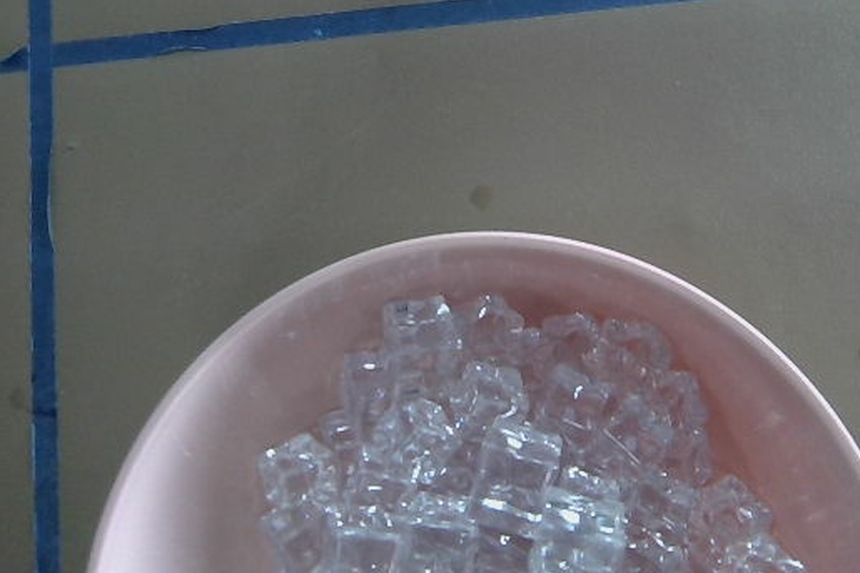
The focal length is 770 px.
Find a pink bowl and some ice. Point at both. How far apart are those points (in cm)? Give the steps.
Pink bowl: at (184, 507), depth ≈ 21.8 cm
Ice: at (518, 456), depth ≈ 23.9 cm
Difference in the image plane ≈ 9.4 cm
Depth difference = 23.9 − 21.8 = 2.1 cm
Straight-line distance = √(difference in the image plane² + depth difference²) = √(9.4² + 2.1²) = 9.6 cm
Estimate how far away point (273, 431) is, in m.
0.24
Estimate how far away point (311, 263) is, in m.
0.30
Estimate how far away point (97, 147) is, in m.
0.31
